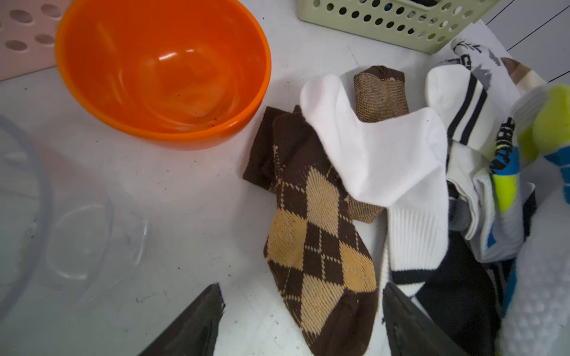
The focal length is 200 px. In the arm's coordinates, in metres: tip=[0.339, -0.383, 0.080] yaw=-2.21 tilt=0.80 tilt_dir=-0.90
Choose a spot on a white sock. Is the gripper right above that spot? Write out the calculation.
White sock: pixel (386, 157)
Spot straight below the gripper: (283, 281)
Error right in the picture ≈ 0.074 m
Error up in the picture ≈ 0.076 m
Picture right, in the arm's axes = (cos(yaw), sin(yaw)) = (cos(-2.21), sin(-2.21)) = (-0.597, -0.803)
Picture up, in the arm's axes = (-sin(yaw), cos(yaw)) = (0.803, -0.597)
Move = error right * picture right + error up * picture up = 0.074 * (-0.597, -0.803) + 0.076 * (0.803, -0.597) = (0.017, -0.105) m
Goal = tip + move = (0.339, -0.383) + (0.017, -0.105) = (0.356, -0.488) m
Distance to move = sqrt(0.017^2 + (-0.105)^2) = 0.106 m
Lined up (within 0.02 m)? 0.106 >= 0.02, so no
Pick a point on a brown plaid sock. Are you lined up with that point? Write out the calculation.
Brown plaid sock: pixel (317, 256)
Spot straight below the gripper: (283, 281)
Error right in the picture ≈ 0.025 m
Error up in the picture ≈ 0.012 m
Picture right, in the arm's axes = (cos(yaw), sin(yaw)) = (cos(-2.21), sin(-2.21)) = (-0.597, -0.803)
Picture up, in the arm's axes = (-sin(yaw), cos(yaw)) = (0.803, -0.597)
Move = error right * picture right + error up * picture up = 0.025 * (-0.597, -0.803) + 0.012 * (0.803, -0.597) = (-0.005, -0.027) m
Goal = tip + move = (0.339, -0.383) + (-0.005, -0.027) = (0.334, -0.410) m
Distance to move = sqrt((-0.005)^2 + (-0.027)^2) = 0.027 m
Lined up (within 0.02 m)? 0.027 >= 0.02, so no
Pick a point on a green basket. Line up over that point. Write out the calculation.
Green basket: pixel (410, 25)
Spot straight below the gripper: (283, 281)
Error right in the picture ≈ 0.144 m
Error up in the picture ≈ 0.240 m
Picture right, in the arm's axes = (cos(yaw), sin(yaw)) = (cos(-2.21), sin(-2.21)) = (-0.597, -0.803)
Picture up, in the arm's axes = (-sin(yaw), cos(yaw)) = (0.803, -0.597)
Move = error right * picture right + error up * picture up = 0.144 * (-0.597, -0.803) + 0.240 * (0.803, -0.597) = (0.107, -0.259) m
Goal = tip + move = (0.339, -0.383) + (0.107, -0.259) = (0.446, -0.642) m
Distance to move = sqrt(0.107^2 + (-0.259)^2) = 0.280 m
Lined up to begin with (within 0.02 m)? 0.280 >= 0.02, so no
